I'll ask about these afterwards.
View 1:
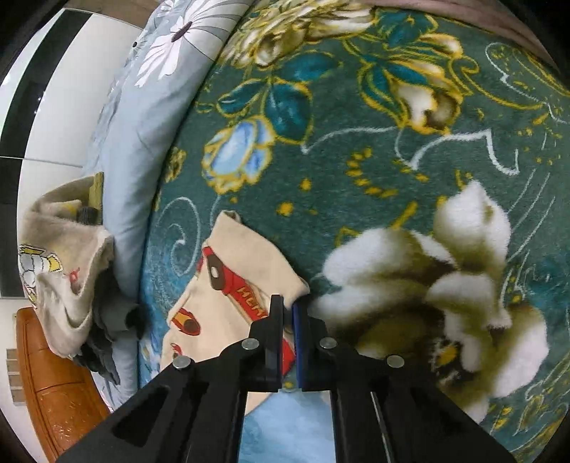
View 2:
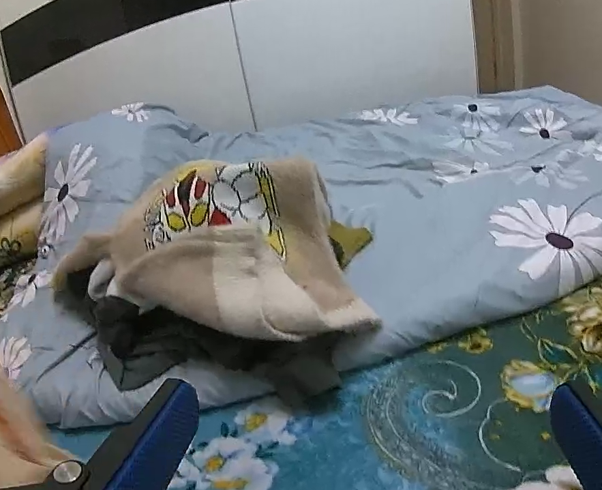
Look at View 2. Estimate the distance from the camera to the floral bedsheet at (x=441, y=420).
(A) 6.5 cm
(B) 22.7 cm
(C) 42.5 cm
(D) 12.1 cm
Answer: (C) 42.5 cm
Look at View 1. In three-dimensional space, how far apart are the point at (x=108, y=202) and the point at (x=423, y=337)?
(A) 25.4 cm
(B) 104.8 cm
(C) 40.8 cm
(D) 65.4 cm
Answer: (C) 40.8 cm
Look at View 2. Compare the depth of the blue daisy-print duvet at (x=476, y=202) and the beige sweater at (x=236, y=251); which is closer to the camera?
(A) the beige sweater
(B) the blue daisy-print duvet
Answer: (A) the beige sweater
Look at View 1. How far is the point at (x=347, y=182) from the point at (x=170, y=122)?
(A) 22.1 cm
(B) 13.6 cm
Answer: (A) 22.1 cm
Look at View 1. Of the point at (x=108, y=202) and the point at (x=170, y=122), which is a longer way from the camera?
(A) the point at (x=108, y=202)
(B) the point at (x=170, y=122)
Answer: (A) the point at (x=108, y=202)
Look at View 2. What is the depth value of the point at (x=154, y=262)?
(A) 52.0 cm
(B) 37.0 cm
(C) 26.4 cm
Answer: (A) 52.0 cm
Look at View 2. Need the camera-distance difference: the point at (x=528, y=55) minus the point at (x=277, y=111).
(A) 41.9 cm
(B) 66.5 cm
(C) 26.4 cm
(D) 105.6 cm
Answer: (D) 105.6 cm
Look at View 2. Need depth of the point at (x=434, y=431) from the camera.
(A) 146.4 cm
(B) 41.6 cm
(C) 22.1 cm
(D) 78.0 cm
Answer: (B) 41.6 cm
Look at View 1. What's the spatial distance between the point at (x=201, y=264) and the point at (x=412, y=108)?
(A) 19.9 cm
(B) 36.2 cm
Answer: (A) 19.9 cm
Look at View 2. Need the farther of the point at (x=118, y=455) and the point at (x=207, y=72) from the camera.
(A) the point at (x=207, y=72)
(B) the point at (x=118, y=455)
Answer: (A) the point at (x=207, y=72)
